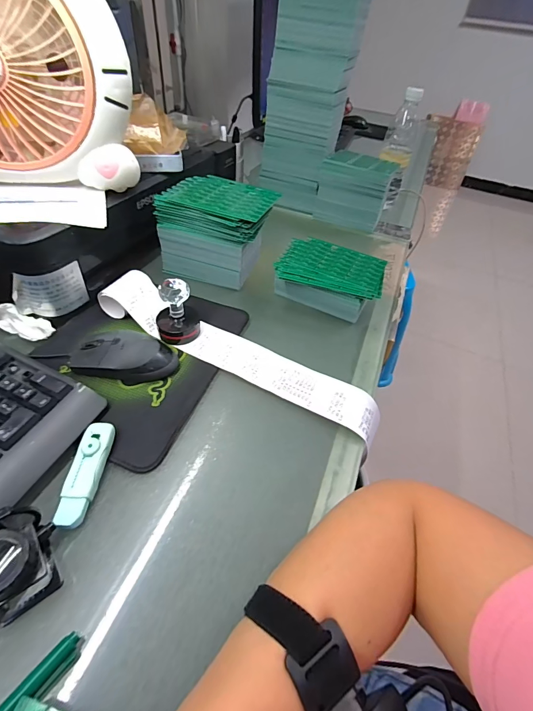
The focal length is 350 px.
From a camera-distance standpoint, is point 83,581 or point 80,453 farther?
point 80,453

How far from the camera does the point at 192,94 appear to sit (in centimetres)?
152.3

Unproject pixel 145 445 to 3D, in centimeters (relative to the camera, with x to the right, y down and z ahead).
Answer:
(-11.6, 8.5, 34.3)

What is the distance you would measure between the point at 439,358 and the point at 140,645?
128.3 cm

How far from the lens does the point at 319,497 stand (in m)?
0.331

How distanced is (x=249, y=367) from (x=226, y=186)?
0.274 metres

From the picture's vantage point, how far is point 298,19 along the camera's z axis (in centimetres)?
51.5

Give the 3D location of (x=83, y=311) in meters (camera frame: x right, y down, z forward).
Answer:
(-0.237, -0.059, 0.453)

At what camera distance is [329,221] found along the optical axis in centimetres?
70.8

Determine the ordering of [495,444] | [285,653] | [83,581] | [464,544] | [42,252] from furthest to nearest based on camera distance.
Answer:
[495,444] → [42,252] → [83,581] → [464,544] → [285,653]

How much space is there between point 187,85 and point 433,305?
1.692 m

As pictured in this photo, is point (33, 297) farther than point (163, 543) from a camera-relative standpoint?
Yes

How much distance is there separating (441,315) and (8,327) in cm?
201.8

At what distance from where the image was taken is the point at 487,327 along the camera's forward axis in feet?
5.890

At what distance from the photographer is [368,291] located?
45.9 centimetres

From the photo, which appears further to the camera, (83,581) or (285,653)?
(83,581)

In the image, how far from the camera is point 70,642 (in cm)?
24.1

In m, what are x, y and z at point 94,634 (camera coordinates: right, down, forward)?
(-0.115, 0.186, 0.248)

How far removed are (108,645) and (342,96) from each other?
31.33 inches

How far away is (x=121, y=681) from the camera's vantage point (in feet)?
0.760

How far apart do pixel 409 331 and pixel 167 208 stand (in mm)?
1093

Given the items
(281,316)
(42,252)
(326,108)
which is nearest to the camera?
(42,252)

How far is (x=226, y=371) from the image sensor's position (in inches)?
16.21
